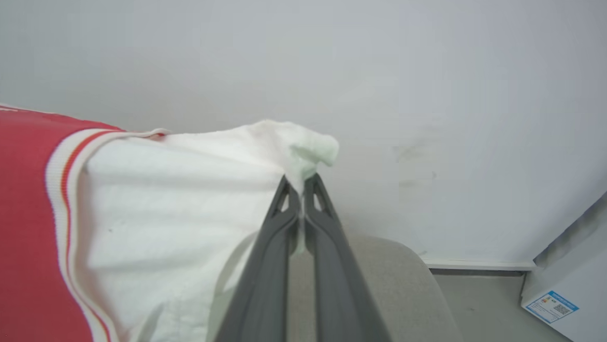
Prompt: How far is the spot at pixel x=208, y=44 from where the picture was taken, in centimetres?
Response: I'd say 39.6 centimetres.

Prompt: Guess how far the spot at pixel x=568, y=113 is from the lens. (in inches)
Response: 19.8 inches or so.

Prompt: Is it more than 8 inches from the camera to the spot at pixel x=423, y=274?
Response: yes

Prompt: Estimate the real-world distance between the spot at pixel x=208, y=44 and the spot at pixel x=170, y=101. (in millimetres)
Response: That's roughly 130 millimetres.

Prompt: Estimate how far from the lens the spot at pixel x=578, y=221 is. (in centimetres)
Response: Roughly 67.2 centimetres from the viewpoint.

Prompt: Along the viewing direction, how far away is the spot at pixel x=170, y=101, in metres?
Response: 0.449 metres from the camera.

